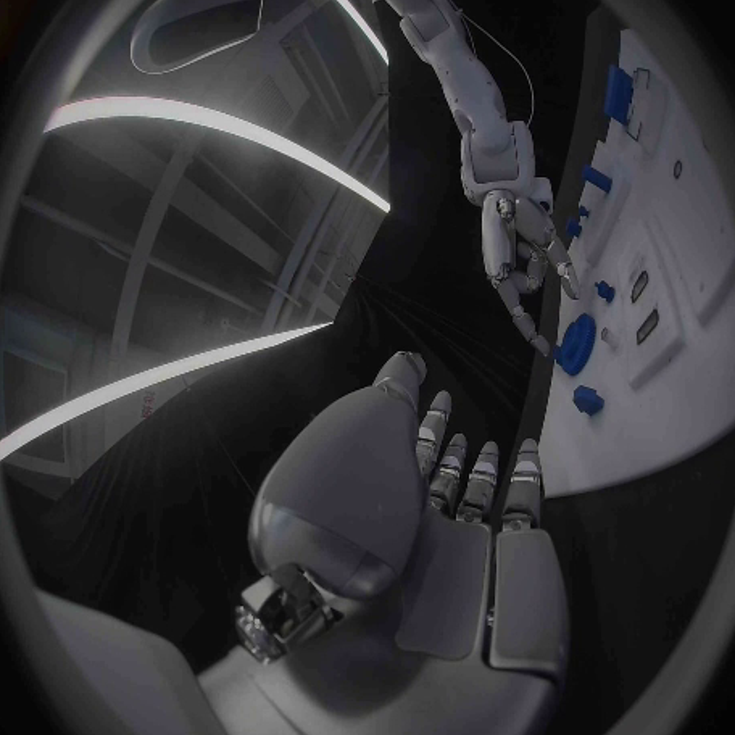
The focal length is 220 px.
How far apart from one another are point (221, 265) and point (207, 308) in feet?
1.323

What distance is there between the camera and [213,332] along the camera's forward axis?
6.885 feet

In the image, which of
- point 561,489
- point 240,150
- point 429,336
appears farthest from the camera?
point 240,150

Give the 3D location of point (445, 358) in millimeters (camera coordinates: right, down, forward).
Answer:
(380, -35, 1038)

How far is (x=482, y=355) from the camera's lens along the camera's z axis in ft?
3.251

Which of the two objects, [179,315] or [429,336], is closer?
[429,336]

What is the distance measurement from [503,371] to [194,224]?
254.5cm

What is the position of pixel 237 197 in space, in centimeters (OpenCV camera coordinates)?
(-133.6, -139.1, 179.3)

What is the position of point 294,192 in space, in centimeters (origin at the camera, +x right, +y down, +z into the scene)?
(-88.6, -166.9, 225.7)

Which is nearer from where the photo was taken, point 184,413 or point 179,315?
point 184,413

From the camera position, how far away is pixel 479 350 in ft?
3.303

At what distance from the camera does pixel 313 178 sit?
236.3cm

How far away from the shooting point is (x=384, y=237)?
163.9cm

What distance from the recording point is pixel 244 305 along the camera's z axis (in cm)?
223.9

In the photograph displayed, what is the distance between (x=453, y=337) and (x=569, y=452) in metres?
1.018

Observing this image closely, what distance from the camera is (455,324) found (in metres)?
1.118

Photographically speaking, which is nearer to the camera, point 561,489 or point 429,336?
point 561,489

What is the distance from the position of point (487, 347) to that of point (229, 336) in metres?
2.476

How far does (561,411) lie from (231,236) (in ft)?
8.057

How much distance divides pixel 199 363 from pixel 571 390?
5.748ft

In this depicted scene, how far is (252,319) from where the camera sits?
2.351 meters

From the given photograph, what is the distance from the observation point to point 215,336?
2118mm

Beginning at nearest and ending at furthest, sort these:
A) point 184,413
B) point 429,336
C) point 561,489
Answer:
point 561,489, point 184,413, point 429,336
